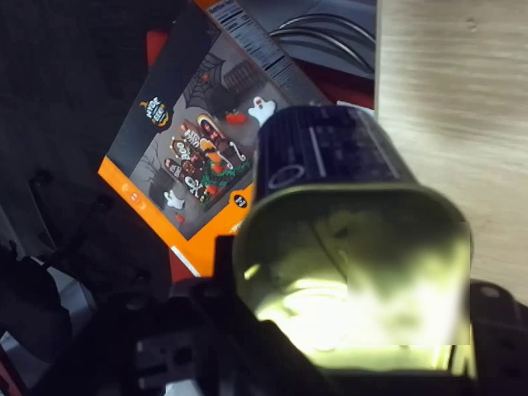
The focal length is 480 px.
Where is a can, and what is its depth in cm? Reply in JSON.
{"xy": [352, 254], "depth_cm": 12.7}
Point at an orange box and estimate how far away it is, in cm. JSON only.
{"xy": [226, 78], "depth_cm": 46.3}
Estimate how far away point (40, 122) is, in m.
1.82
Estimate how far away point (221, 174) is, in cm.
54.4
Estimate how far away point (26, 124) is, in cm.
189.1
